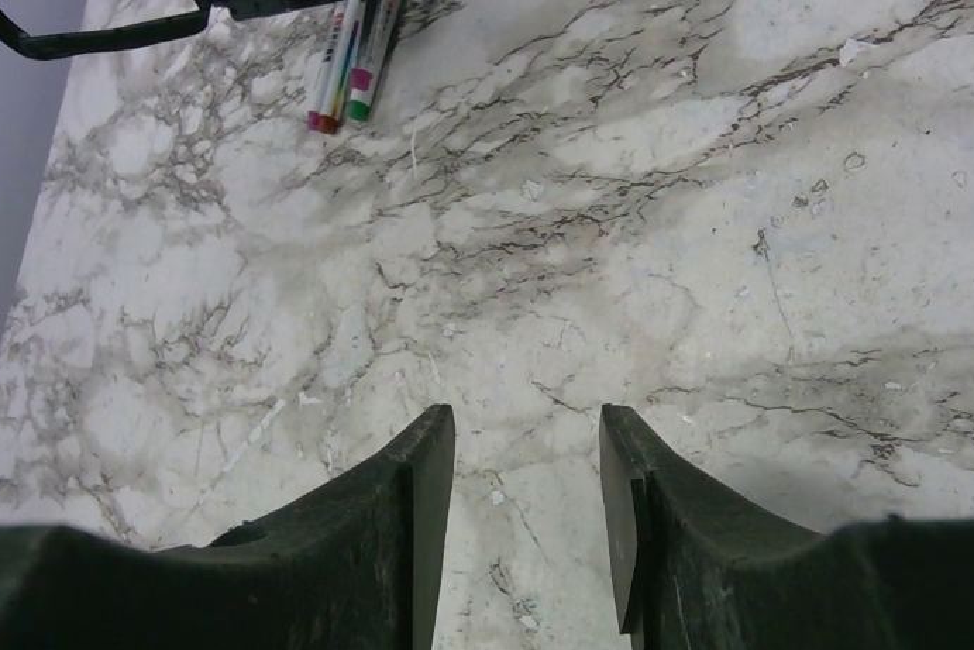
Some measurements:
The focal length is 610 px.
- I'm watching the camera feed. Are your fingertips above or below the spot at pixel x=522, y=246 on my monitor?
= below
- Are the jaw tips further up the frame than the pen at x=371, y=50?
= no
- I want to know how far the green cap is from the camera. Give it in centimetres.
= 31.6
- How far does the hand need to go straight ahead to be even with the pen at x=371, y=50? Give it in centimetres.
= 24.1
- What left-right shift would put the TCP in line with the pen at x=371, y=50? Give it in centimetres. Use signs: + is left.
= +8.8
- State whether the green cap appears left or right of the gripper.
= left
